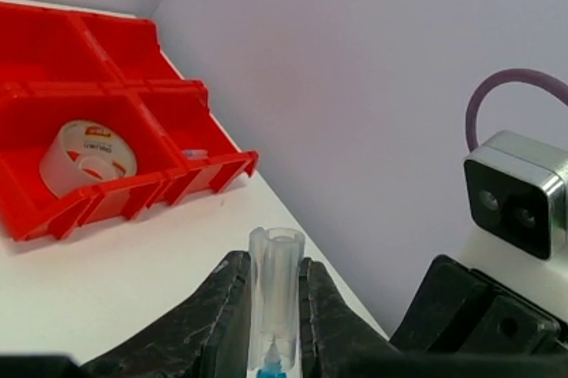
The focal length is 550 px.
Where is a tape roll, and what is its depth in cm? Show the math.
Location: (87, 154)
Endpoints: (39, 167), (125, 141)
Size in the image = √((125 - 39)² + (167 - 141)²) = 90 px
Actual size ≈ 9.2 cm
Distance from the camera = focal length × actual size / size in the image = 550 × 9.2 / 90 = 56.2 cm
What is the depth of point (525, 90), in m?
0.679
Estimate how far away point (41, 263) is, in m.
0.481
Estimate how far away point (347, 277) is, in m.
0.842
